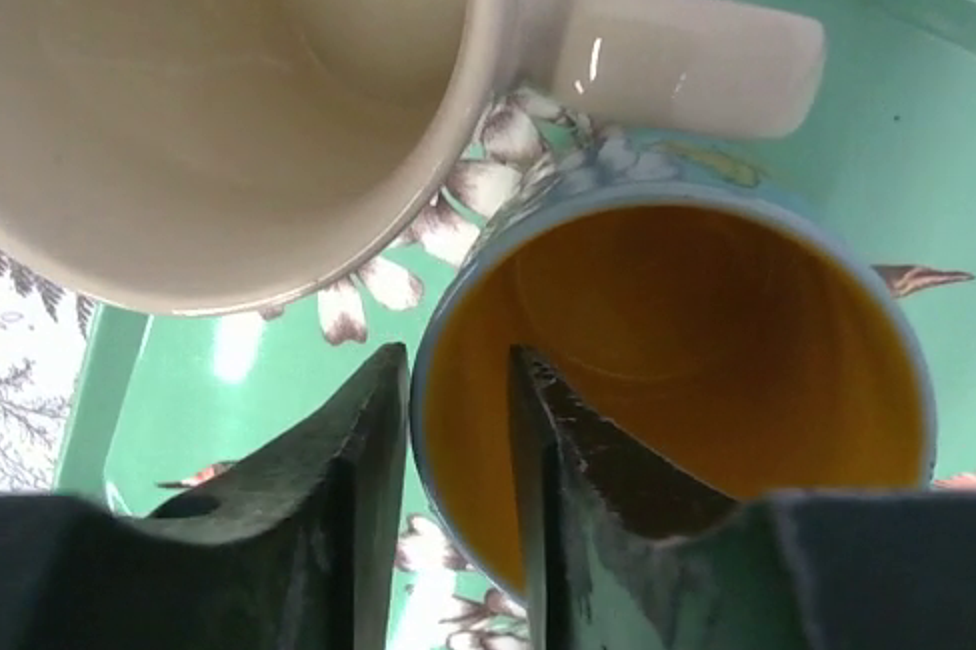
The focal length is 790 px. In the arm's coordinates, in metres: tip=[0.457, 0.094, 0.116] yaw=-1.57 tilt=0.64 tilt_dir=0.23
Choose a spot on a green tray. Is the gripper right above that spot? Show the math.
Green tray: at (945, 147)
Going straight down, the gripper lands at: (452, 366)
Offset right in the picture ≈ 0.121 m
Offset up in the picture ≈ 0.033 m
Picture right, in the arm's axes = (cos(yaw), sin(yaw)) = (cos(-1.57), sin(-1.57)) = (0.001, -1.000)
Picture up, in the arm's axes = (-sin(yaw), cos(yaw)) = (1.000, 0.001)
Move = offset right * picture right + offset up * picture up = 0.121 * (0.001, -1.000) + 0.033 * (1.000, 0.001) = (0.033, -0.121) m
New position = tip + move = (0.457, 0.094) + (0.033, -0.121) = (0.490, -0.027) m
Distance to move = sqrt(0.033^2 + (-0.121)^2) = 0.125 m
Lined up (within 0.02 m)? 0.125 >= 0.02, so no
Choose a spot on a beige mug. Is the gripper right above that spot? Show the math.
Beige mug: at (189, 27)
Going straight down, the gripper lands at: (452, 366)
Offset right in the picture ≈ -0.062 m
Offset up in the picture ≈ 0.065 m
Picture right, in the arm's axes = (cos(yaw), sin(yaw)) = (cos(-1.57), sin(-1.57)) = (0.001, -1.000)
Picture up, in the arm's axes = (-sin(yaw), cos(yaw)) = (1.000, 0.001)
Move = offset right * picture right + offset up * picture up = -0.062 * (0.001, -1.000) + 0.065 * (1.000, 0.001) = (0.065, 0.062) m
New position = tip + move = (0.457, 0.094) + (0.065, 0.062) = (0.522, 0.156) m
Distance to move = sqrt(0.065^2 + 0.062^2) = 0.090 m
Lined up (within 0.02 m)? 0.090 >= 0.02, so no
